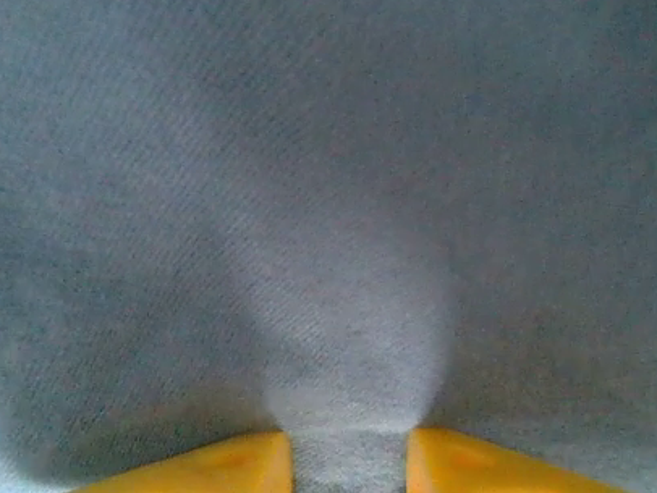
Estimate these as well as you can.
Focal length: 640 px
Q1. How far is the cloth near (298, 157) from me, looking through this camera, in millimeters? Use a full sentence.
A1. The depth of the cloth near (298, 157) is 66 mm.

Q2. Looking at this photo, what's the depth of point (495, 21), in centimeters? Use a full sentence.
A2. The camera is separated from point (495, 21) by 6.0 cm.

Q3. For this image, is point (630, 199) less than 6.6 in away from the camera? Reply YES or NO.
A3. YES

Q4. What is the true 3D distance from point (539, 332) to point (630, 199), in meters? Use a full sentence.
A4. Point (630, 199) lies at a distance from point (539, 332) of about 0.021 m.

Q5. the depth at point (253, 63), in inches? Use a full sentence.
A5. The depth of point (253, 63) is 2.4 in.

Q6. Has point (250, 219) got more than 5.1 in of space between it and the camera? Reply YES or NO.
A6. NO

